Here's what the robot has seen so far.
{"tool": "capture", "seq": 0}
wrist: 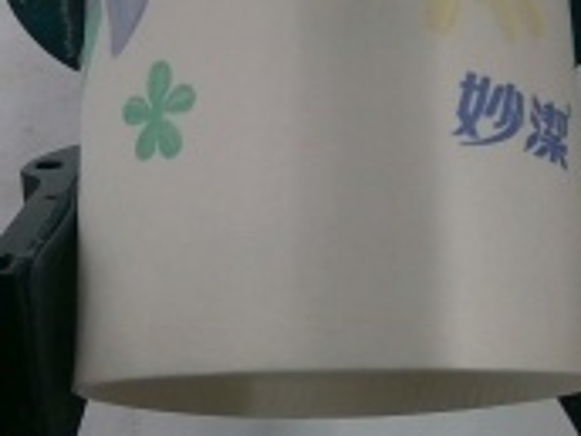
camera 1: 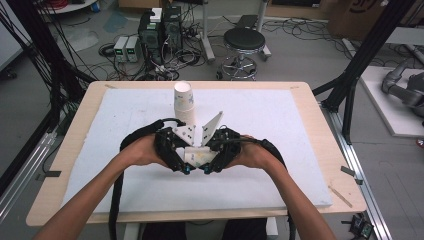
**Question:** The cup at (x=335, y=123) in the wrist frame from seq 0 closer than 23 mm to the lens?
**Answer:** No.

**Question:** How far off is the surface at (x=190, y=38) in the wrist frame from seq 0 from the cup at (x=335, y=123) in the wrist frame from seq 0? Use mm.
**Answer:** ~14 mm.

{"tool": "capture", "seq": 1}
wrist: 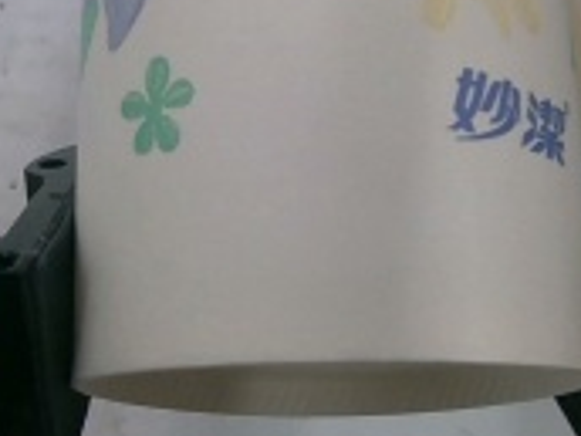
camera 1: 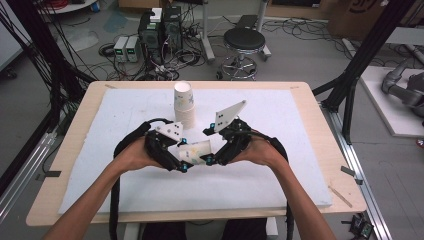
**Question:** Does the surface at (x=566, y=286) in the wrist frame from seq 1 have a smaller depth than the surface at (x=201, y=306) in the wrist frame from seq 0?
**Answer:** No.

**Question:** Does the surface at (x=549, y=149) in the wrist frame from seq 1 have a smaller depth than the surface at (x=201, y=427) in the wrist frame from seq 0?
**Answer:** Yes.

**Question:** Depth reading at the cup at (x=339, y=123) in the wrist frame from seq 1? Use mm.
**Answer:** ~70 mm.

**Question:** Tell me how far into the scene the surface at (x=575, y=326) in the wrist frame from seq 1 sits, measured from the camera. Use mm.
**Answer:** ~77 mm.

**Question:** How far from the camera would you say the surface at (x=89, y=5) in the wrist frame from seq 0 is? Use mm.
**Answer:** ~72 mm.

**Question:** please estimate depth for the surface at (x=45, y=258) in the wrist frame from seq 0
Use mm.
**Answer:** ~65 mm.

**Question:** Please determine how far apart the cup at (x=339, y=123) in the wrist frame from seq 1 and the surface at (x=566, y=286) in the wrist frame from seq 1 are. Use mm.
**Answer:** ~29 mm.

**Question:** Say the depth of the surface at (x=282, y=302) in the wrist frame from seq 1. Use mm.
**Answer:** ~68 mm.

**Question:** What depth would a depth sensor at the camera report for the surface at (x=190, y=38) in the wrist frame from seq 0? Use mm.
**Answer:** ~60 mm.

